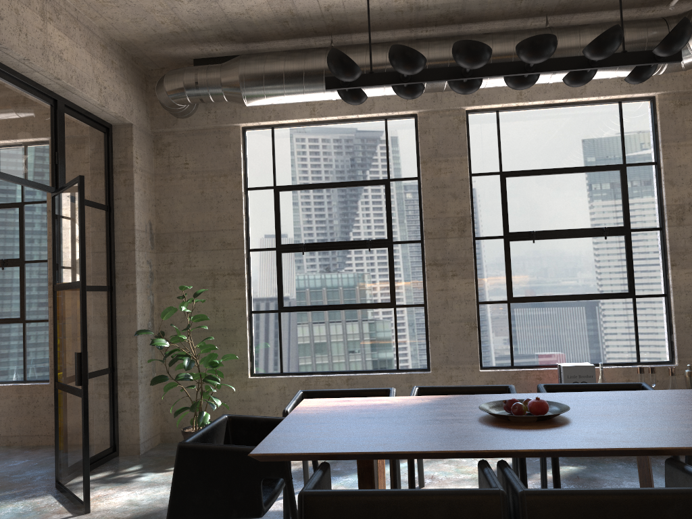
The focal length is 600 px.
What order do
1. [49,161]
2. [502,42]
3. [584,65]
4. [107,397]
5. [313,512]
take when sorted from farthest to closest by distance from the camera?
[107,397] > [502,42] > [49,161] > [584,65] > [313,512]

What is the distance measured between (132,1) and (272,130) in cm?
180

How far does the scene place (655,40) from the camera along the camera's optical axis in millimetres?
4950

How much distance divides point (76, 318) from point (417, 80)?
113 inches

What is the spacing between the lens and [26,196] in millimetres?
6357

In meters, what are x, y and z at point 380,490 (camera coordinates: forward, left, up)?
(2.02, -0.12, -0.78)

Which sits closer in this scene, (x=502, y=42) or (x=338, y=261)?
(x=502, y=42)

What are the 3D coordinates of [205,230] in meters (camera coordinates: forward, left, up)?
(6.05, 1.42, 0.30)

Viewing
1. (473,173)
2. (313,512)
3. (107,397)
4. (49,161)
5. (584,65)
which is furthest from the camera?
(473,173)

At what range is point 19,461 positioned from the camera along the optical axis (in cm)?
552

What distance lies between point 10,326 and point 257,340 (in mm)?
2653

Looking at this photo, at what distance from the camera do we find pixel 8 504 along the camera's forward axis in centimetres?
431

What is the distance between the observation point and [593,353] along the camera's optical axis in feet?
18.5

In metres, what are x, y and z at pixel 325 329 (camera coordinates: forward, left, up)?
(5.94, 0.20, -0.69)

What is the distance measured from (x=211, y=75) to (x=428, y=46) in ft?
6.39

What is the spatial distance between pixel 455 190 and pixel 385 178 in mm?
701

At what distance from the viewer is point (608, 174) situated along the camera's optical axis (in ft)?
18.8

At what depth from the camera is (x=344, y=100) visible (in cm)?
338

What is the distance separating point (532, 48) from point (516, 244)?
10.3ft

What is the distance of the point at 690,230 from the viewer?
5544 millimetres

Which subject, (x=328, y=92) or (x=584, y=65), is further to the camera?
(x=328, y=92)

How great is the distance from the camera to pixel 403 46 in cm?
289
